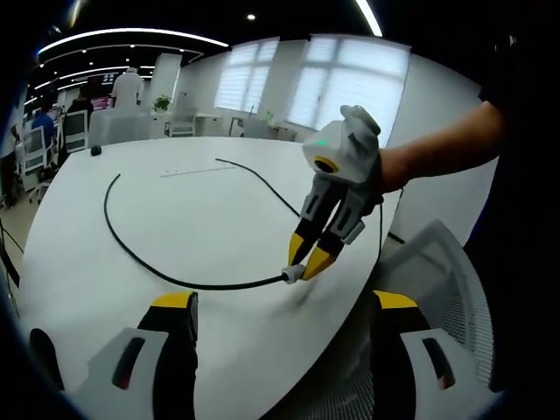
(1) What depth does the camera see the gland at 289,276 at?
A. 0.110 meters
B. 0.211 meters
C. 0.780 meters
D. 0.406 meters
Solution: B.
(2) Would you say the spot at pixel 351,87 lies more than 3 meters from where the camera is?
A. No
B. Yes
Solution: A.
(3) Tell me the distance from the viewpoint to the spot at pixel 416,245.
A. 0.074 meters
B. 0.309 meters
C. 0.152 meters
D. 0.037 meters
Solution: B.
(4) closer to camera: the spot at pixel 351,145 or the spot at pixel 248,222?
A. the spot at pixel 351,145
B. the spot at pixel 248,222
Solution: A.
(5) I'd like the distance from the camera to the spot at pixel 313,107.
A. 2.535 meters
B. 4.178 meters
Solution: A.
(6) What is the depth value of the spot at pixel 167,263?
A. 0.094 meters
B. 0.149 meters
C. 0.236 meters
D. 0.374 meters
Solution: C.
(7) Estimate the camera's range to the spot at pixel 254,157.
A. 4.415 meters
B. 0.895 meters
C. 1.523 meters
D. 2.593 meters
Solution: B.
